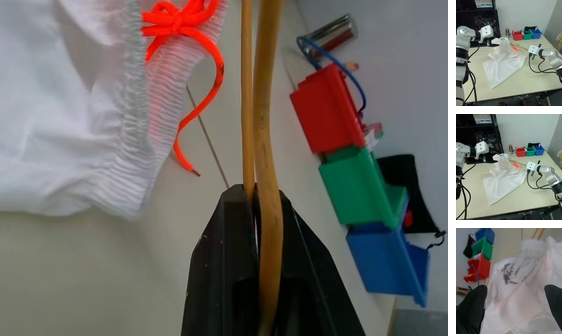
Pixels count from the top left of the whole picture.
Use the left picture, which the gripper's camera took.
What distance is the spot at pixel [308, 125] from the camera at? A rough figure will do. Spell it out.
Four hundred twenty-seven millimetres
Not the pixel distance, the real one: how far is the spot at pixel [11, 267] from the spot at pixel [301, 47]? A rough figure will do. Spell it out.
Five hundred thirty-four millimetres
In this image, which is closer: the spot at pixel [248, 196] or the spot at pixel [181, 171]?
The spot at pixel [248, 196]
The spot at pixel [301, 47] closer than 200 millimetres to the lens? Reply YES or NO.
NO
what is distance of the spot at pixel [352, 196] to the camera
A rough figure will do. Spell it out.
Four hundred sixteen millimetres
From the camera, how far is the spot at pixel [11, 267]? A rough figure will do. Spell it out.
One hundred thirty-seven millimetres
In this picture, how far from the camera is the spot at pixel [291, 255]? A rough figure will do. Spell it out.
Sixty-one millimetres
